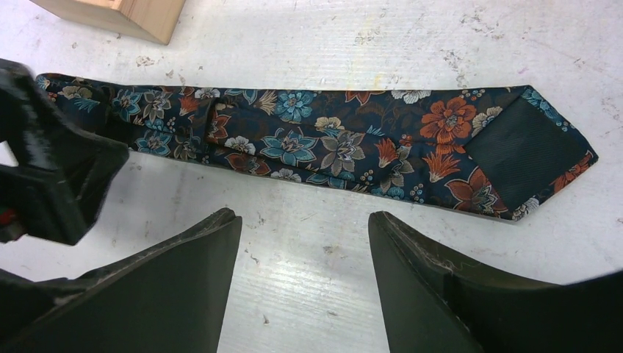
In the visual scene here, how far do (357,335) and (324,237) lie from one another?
67 mm

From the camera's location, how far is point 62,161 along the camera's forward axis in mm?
174

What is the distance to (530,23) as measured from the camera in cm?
20.1

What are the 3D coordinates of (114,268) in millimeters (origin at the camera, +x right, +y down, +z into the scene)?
(-47, 22, 76)

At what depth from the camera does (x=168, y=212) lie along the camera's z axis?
0.27 meters

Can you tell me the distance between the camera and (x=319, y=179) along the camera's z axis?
0.23 metres

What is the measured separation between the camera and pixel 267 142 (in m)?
0.23

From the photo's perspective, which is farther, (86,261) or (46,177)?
(86,261)

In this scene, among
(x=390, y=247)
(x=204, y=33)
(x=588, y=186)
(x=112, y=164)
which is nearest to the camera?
(x=390, y=247)

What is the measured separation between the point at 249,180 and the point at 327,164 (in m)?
0.07

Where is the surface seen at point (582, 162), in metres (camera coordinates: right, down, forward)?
(0.154, -0.008, 0.177)

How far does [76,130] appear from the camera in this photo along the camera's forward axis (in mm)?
176

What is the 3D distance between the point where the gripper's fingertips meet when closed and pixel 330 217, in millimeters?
78

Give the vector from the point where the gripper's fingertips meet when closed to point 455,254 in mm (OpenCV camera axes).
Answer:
(44, 4, -59)

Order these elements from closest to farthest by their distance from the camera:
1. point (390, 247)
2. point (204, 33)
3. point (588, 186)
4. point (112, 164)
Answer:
point (390, 247) < point (588, 186) < point (112, 164) < point (204, 33)

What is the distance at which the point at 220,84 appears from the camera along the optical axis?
26.8 centimetres

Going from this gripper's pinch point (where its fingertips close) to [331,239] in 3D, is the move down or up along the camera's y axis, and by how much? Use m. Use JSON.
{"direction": "down", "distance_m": 0.026}

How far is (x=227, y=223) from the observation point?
12.8cm

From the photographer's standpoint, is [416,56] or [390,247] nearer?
[390,247]

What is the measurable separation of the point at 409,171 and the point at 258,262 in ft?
0.41

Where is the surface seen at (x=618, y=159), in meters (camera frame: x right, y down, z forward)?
(0.175, -0.009, 0.178)

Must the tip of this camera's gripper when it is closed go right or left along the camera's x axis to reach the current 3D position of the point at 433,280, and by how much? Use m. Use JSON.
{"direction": "right", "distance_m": 0.033}

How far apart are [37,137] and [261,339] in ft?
0.60

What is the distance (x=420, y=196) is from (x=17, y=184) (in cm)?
21.9

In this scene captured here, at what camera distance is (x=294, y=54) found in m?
0.25

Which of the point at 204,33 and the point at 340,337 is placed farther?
the point at 204,33

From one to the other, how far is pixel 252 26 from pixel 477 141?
0.644ft
